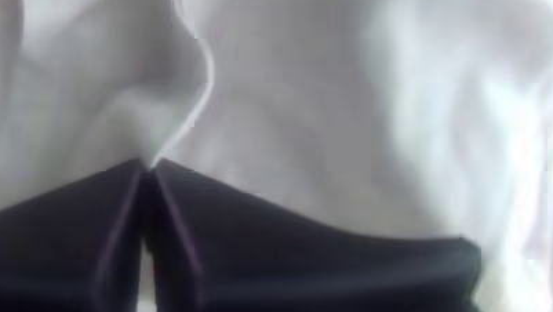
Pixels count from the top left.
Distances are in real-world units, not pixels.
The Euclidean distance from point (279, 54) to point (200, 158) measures 0.040 m.
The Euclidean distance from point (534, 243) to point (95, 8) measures 0.192 m.
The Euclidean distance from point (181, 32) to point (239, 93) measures 0.026 m.
